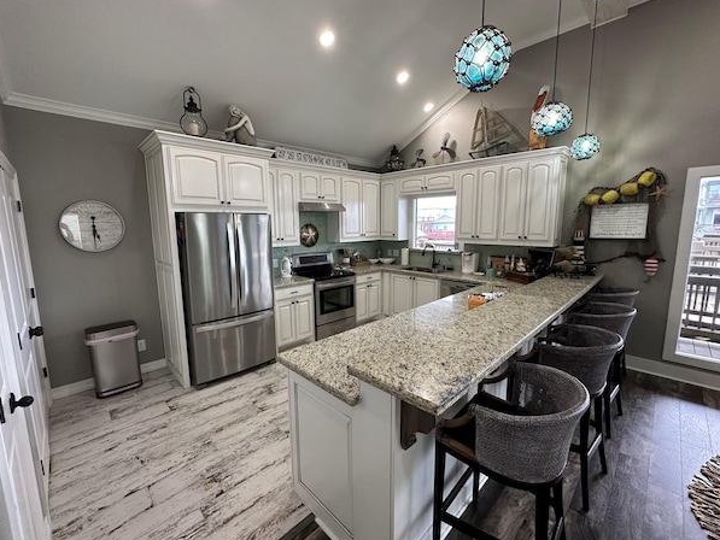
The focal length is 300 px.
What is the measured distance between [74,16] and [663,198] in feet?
17.7

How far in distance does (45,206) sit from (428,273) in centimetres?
426

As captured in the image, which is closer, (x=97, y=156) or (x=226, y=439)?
(x=226, y=439)

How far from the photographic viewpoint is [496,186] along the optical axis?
3876 millimetres

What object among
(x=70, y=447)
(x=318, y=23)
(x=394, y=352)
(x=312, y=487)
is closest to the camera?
(x=394, y=352)

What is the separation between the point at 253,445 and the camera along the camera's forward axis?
2.31 m

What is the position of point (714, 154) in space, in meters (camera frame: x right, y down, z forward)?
(3.34, -1.09, 2.93)

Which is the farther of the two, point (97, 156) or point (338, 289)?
point (338, 289)

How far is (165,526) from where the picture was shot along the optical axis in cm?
170

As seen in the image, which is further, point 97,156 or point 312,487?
point 97,156

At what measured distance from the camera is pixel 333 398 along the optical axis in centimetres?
141

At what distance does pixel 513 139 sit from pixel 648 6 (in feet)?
5.23

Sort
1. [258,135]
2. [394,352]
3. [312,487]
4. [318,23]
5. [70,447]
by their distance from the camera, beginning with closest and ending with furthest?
[394,352] → [312,487] → [70,447] → [318,23] → [258,135]

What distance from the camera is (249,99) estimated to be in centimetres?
328

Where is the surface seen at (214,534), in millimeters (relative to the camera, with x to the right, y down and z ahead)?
(-796, 1439, 1653)

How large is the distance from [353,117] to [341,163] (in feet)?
2.24

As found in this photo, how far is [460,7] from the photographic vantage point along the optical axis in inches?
122

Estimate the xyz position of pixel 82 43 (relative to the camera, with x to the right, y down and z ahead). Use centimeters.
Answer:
(-216, -176, 229)

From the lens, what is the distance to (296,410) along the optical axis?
5.41 ft

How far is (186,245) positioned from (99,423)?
65.7 inches

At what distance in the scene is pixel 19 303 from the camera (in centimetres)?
193

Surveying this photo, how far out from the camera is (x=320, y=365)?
1507 millimetres

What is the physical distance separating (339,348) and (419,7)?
3.32m
